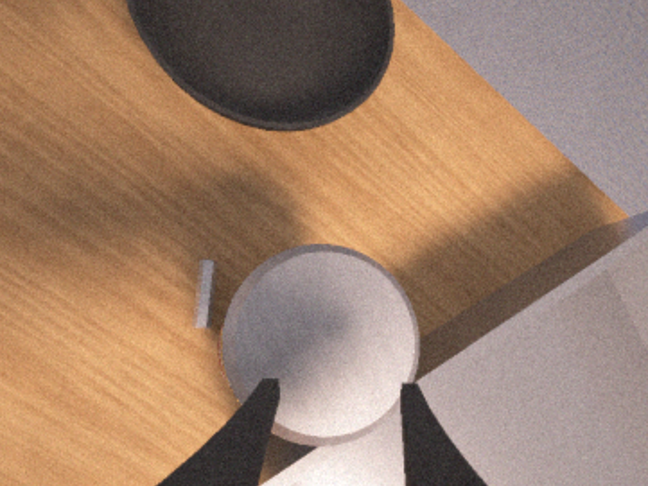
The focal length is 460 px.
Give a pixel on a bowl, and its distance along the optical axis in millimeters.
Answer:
(259, 4), 309 millimeters

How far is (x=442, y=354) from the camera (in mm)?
218

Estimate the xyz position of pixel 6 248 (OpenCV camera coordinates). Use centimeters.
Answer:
(-15.8, 0.5, 24.5)

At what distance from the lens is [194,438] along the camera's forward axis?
9.47 inches

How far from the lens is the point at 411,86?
327 mm

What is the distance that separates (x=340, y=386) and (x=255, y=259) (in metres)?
0.131

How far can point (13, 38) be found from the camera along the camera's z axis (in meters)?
0.273

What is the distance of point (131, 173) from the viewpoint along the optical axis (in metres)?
0.269

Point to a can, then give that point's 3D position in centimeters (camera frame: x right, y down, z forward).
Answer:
[322, 341], at (0.0, 3.6, 15.9)

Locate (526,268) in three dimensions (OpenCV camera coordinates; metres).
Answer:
(0.145, 0.019, 0.316)

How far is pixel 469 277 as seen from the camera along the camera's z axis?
0.996 ft

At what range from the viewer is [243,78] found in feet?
0.966

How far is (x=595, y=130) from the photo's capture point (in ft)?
4.361

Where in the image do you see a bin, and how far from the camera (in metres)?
(616, 465), 0.293 metres
